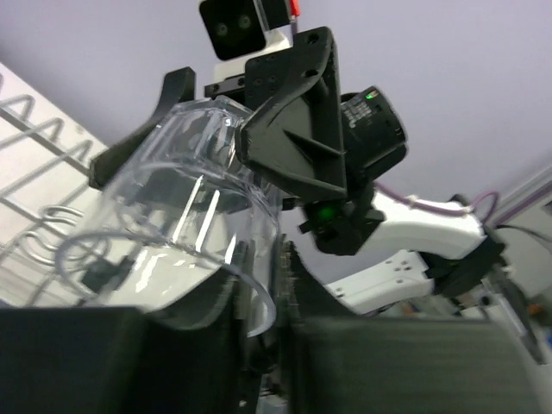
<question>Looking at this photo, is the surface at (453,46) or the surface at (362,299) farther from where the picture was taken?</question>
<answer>surface at (453,46)</answer>
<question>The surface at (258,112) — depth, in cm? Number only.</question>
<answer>13.2</answer>
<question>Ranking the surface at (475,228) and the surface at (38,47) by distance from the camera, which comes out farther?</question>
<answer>surface at (38,47)</answer>
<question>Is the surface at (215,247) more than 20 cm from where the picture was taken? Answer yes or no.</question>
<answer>No</answer>
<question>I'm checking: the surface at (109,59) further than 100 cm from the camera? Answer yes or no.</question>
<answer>No</answer>
